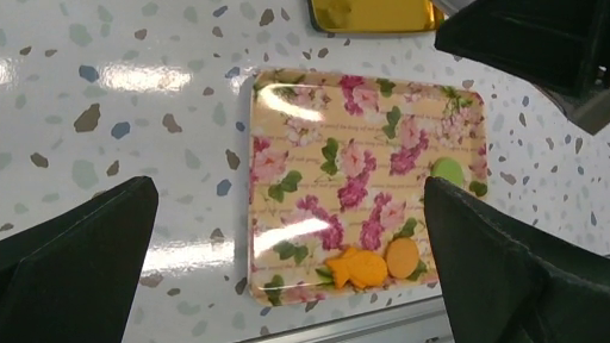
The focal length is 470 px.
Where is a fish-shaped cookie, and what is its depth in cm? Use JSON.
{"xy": [356, 268], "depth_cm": 44.7}
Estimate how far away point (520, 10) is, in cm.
20.5
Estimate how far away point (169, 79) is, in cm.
39.9
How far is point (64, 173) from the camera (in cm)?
35.4
